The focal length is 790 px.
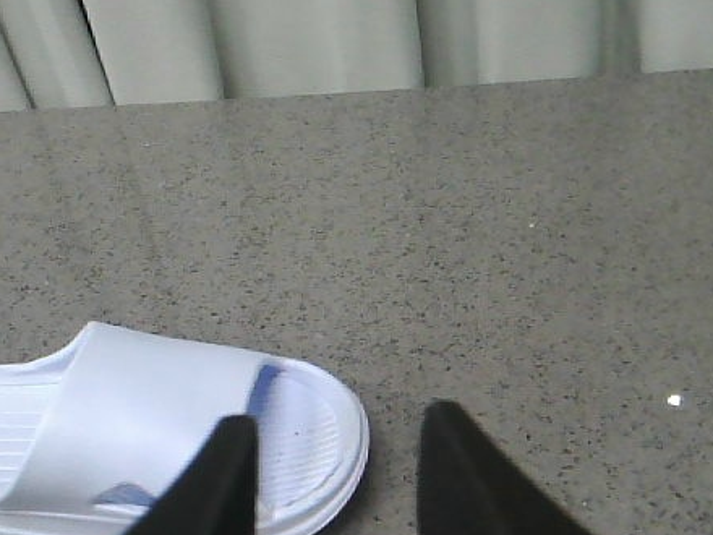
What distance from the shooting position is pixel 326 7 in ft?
2.02

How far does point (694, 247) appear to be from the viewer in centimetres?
44.2

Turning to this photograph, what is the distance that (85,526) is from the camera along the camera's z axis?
314mm

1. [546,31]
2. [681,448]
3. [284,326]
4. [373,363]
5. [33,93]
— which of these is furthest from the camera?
[33,93]

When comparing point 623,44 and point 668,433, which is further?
point 623,44

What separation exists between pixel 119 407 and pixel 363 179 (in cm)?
27.0

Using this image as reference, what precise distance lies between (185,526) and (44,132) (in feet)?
2.05

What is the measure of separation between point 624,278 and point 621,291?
11 mm

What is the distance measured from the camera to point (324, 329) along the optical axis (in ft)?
1.37

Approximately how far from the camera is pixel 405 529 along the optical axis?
12.54 inches

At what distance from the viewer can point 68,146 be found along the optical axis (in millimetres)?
617

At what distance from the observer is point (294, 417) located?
351 mm

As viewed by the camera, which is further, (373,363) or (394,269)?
(394,269)

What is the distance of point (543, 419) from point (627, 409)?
0.04 m

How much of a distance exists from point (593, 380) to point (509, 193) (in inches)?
6.46

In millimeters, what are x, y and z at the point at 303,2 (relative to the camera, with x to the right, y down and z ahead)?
(-41, -208, 620)

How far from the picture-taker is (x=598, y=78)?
61.9 centimetres

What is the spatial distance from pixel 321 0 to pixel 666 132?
10.72 inches

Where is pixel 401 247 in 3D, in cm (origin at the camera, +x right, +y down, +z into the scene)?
(2.6, -1.2, 46.8)

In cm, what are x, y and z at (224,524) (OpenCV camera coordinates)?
(-1.4, 2.7, 8.5)

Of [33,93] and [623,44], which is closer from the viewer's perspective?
[623,44]

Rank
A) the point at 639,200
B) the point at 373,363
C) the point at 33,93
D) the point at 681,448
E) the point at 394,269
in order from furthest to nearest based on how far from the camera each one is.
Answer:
the point at 33,93
the point at 639,200
the point at 394,269
the point at 373,363
the point at 681,448

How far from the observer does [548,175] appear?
515mm
